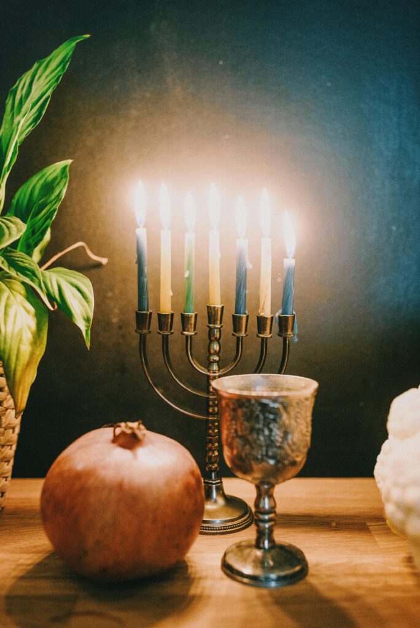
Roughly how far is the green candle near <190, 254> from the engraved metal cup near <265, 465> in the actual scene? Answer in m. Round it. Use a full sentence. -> Measured point to point, the green candle near <190, 254> and the engraved metal cup near <265, 465> are 0.19 m apart.
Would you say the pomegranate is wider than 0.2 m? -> No.
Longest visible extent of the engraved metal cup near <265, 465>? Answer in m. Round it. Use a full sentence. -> Lengthwise, the engraved metal cup near <265, 465> comes in at around 0.14 m.
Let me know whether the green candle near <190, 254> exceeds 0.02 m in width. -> No.
